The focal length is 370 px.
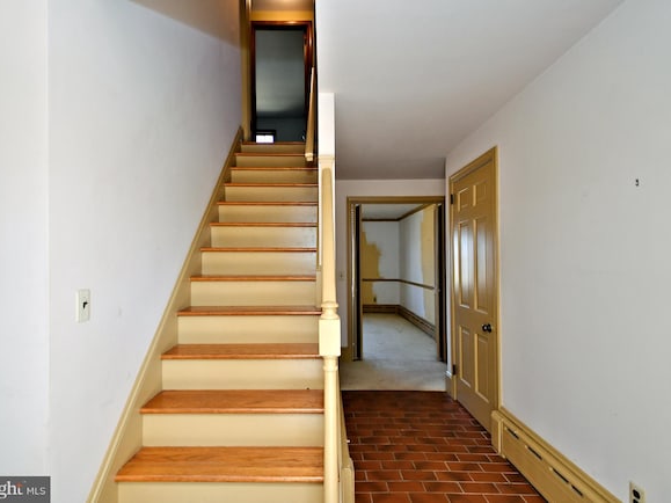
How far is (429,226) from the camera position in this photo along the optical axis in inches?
269

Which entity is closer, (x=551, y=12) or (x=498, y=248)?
(x=551, y=12)

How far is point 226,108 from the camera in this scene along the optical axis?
3.58 m

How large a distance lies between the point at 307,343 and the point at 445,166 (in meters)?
2.62

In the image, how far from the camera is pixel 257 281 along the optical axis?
2528mm

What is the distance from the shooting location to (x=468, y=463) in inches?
96.9

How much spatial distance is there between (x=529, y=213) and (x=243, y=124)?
3213 millimetres

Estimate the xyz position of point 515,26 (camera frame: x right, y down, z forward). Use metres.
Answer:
(0.79, -0.99, 1.62)

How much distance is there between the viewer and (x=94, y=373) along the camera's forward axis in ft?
4.93

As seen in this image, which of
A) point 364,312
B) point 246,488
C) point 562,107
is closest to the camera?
point 246,488

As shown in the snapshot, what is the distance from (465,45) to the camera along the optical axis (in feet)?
5.82

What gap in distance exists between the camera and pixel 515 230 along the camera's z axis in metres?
2.42

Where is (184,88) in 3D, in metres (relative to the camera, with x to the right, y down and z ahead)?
(-1.01, -1.09, 2.49)

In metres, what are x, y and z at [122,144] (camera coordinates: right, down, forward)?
(-0.98, -0.49, 1.72)

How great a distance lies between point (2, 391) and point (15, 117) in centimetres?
90

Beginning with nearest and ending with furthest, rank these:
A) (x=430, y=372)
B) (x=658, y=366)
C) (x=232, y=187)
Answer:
(x=658, y=366) → (x=232, y=187) → (x=430, y=372)

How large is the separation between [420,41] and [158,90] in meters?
1.45

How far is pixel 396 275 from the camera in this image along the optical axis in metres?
9.10

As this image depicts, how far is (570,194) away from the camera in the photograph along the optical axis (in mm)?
1854

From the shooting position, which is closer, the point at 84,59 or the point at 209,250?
the point at 84,59

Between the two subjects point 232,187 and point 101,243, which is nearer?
point 101,243

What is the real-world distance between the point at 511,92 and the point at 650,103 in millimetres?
1009

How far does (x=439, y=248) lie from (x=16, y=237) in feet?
14.6
